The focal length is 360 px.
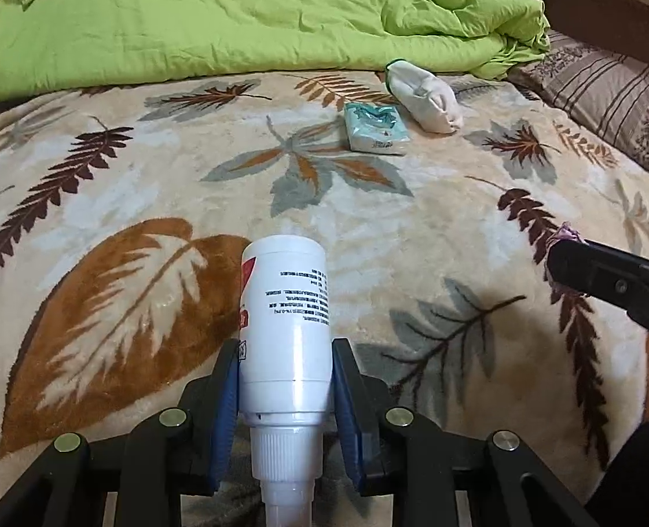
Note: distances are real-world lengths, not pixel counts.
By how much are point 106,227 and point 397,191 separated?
0.204 m

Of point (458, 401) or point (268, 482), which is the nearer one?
point (268, 482)

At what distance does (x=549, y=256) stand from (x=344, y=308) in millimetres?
99

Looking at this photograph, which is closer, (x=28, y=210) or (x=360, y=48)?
(x=28, y=210)

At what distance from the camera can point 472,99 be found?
0.458 meters

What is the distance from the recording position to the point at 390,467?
0.069 metres

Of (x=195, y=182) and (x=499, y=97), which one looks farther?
(x=499, y=97)

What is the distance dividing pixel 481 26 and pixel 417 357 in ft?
2.137

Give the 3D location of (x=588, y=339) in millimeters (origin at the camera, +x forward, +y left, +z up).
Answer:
(169, -162, -46)

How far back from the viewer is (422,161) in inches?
11.78

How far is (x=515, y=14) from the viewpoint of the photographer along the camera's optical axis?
1.568ft

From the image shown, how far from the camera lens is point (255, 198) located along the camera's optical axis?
0.234 metres

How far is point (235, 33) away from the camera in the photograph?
0.429 m

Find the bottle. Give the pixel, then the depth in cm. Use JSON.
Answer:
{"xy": [284, 330], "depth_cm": 10.0}

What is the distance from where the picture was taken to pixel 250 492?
11.1 cm

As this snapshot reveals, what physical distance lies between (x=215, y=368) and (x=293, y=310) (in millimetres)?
28

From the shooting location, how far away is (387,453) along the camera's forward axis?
0.073 meters

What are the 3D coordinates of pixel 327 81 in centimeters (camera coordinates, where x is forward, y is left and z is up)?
(43.9, -0.9, 24.5)
